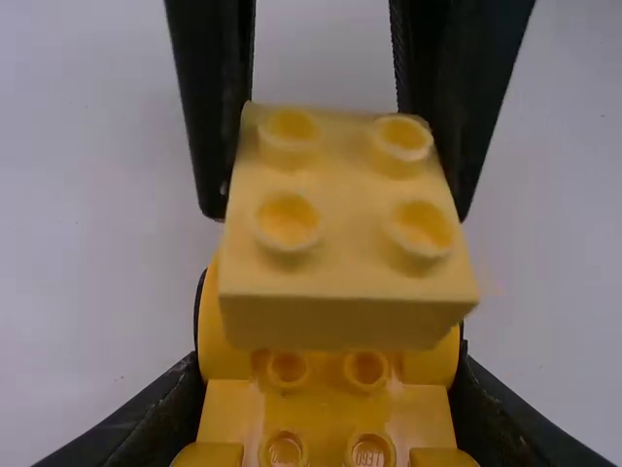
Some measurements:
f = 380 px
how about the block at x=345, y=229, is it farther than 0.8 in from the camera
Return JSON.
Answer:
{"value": true}
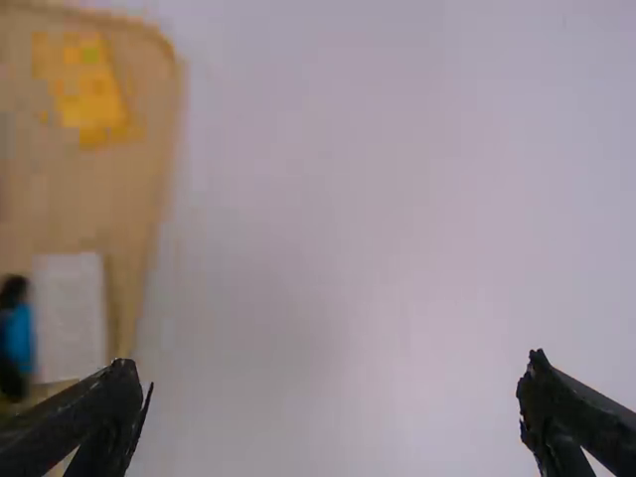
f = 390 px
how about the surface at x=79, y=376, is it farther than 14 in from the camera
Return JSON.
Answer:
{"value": false}
